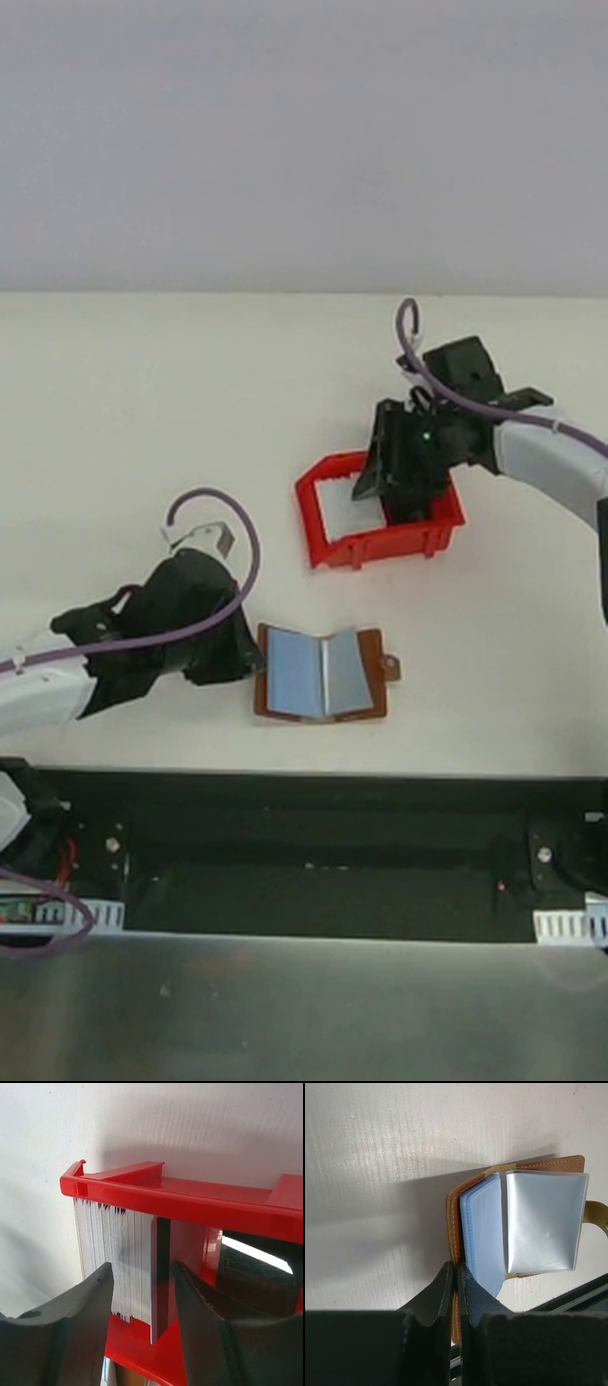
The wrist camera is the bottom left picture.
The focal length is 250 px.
Between the credit cards at pixel [117, 1254] and the spot at pixel [256, 1273], the one closer to the camera is the credit cards at pixel [117, 1254].
distance from the spot at pixel [265, 1214] to the credit cards at pixel [117, 1254] is roughly 3.4 in
As far as I can tell, the red bin at pixel [214, 1203] is 3.2 in from the camera.
